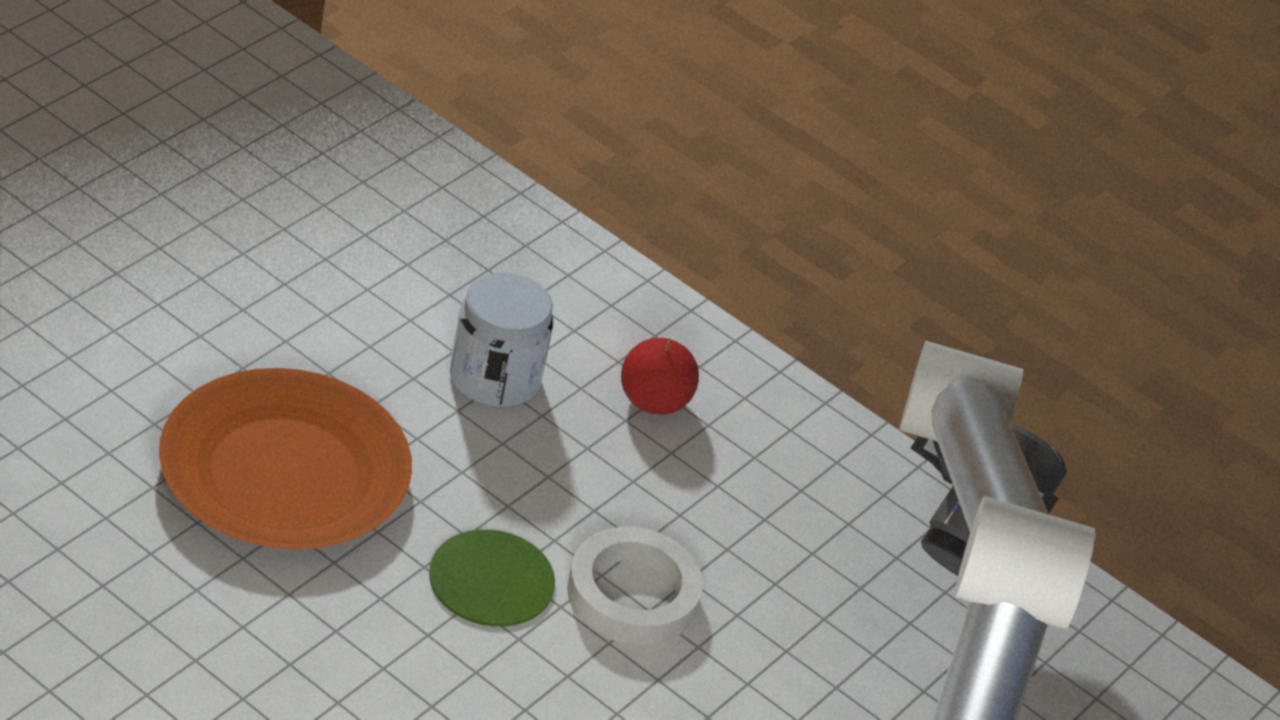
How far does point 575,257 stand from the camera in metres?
2.876

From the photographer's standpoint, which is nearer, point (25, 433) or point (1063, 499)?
point (25, 433)

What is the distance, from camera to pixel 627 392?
8.921 feet

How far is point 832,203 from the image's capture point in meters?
4.135

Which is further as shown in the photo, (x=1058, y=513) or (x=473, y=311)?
(x=1058, y=513)

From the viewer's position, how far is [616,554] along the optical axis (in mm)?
2597

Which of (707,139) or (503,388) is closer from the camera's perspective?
(503,388)

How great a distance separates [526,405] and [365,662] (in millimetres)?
339

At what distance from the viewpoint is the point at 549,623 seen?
2541mm

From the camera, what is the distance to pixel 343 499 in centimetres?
259.7

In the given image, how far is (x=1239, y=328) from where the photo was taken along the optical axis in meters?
4.092

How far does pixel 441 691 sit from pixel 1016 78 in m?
2.165

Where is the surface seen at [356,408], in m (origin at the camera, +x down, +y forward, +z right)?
(0.042, 2.660, -0.243)

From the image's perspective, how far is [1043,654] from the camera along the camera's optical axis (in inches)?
102.82

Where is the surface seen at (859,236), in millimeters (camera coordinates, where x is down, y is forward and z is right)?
(-163, 4095, 290)

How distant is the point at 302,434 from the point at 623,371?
0.289m

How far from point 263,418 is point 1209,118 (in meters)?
2.139
